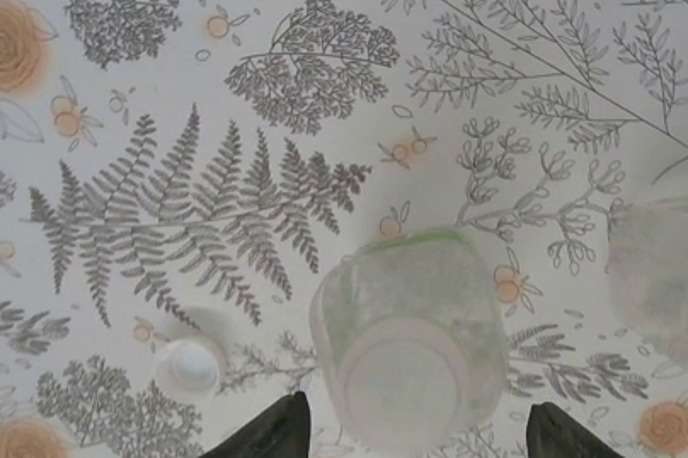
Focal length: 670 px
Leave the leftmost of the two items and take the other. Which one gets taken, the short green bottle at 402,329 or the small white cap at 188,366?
The short green bottle
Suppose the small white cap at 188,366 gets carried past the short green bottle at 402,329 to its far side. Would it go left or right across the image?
Right
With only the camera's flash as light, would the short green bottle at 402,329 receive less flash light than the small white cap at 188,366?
No
